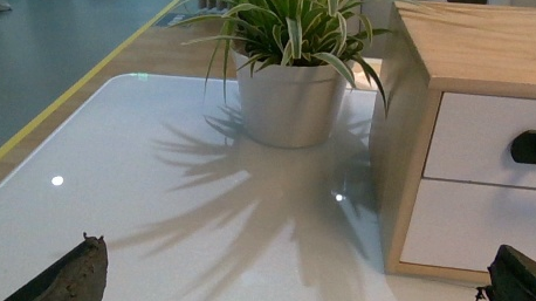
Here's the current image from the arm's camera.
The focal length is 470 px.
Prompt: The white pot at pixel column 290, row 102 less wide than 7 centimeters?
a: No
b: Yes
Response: a

